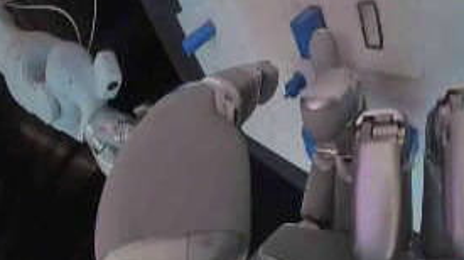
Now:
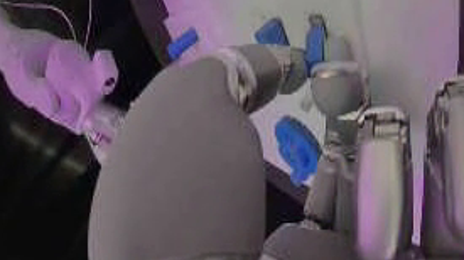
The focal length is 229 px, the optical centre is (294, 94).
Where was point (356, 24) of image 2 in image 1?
[415, 11]
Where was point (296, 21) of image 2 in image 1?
[340, 7]
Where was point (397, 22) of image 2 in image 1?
[461, 10]
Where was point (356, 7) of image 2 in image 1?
out of view
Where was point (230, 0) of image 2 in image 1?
out of view
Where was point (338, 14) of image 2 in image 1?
out of view
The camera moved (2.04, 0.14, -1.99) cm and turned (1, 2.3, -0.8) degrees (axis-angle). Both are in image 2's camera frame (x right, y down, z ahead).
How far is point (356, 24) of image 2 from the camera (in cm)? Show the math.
In image 1: (415, 11)
Lens distortion: too large to triangulate
Estimated depth ~ 12.1 cm
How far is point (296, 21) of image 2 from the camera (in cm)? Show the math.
In image 1: (340, 7)
Lens distortion: too large to triangulate
Estimated depth ~ 14.6 cm
